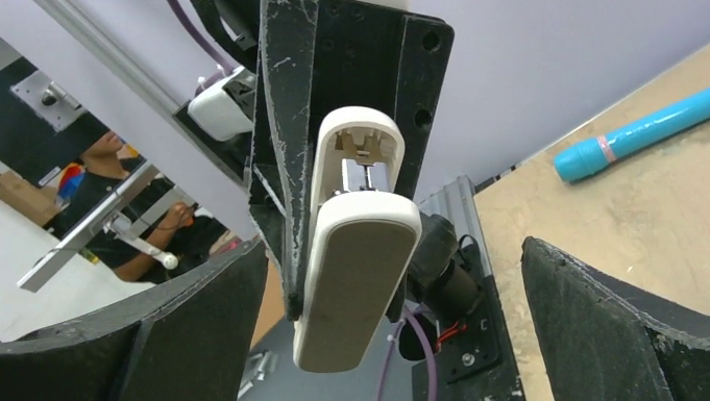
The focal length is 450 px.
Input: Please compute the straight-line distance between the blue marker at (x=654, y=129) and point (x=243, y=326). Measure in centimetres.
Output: 55.0
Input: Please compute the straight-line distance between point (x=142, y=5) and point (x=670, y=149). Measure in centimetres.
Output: 75.2
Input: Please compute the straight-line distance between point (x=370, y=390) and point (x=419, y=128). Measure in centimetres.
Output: 47.2
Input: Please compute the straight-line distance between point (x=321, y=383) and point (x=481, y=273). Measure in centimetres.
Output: 28.0
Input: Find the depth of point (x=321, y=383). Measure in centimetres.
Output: 65.5
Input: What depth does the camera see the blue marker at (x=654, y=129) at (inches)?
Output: 19.8
